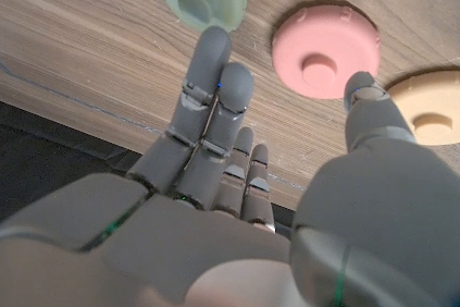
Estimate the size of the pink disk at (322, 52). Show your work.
Physical span ≈ 7.6 cm
Endpoints: (272, 52), (378, 52)
Span in pixels = 378 - 272 = 106 px
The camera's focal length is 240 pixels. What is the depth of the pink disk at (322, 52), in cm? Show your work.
Distance from the camera = focal length × physical span / span in pixels = 240 × 7.6 / 106 = 17.2 cm
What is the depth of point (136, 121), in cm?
48.7
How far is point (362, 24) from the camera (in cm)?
16.1
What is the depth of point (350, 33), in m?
0.162
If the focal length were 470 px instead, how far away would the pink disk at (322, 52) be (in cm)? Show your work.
Distance from the camera = focal length × physical span / span in pixels = 470 × 7.6 / 106 = 33.7 cm
